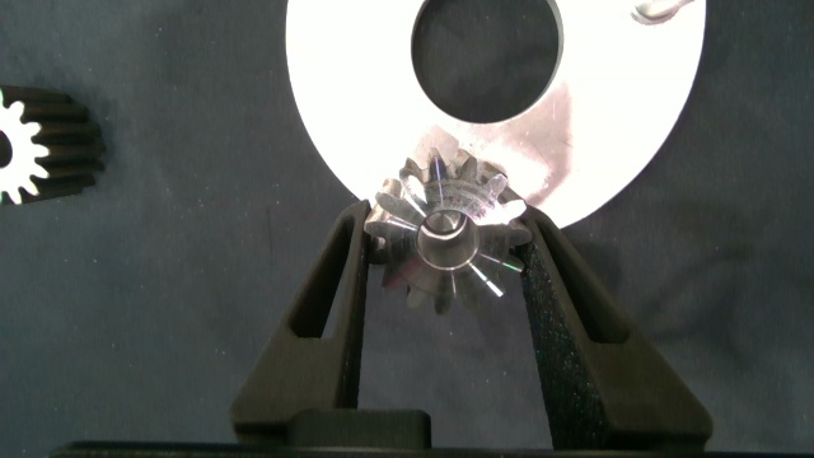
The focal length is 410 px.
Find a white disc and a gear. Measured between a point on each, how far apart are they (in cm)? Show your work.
White disc: at (575, 146), depth ≈ 14.3 cm
Gear: at (441, 224), depth ≈ 10.4 cm
Offset in the image plane ≈ 5.7 cm
Depth offset = 14.3 - 10.4 = 3.9 cm
Total distance = sqrt(offset in the image plane^2 + depth offset^2) = sqrt(5.7^2 + 3.9^2) = 6.9 cm
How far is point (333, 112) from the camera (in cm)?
14.5
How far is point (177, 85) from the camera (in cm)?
15.4
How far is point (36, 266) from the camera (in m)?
0.181
